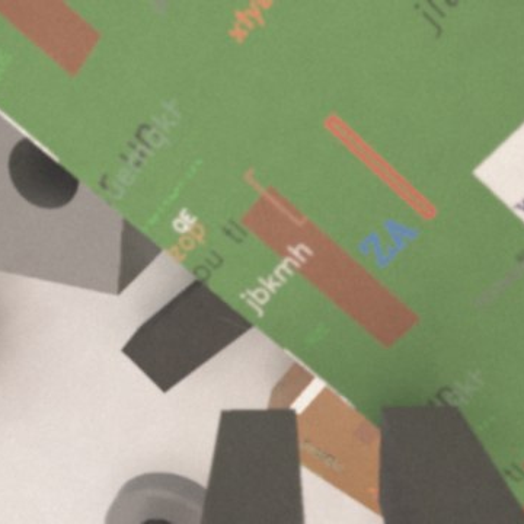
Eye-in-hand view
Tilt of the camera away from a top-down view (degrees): 22 degrees
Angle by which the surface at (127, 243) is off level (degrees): 88 degrees
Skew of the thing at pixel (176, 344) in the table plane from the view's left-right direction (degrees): 42 degrees
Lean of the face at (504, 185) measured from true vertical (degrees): 90 degrees
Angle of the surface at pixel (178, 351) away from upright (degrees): 90 degrees
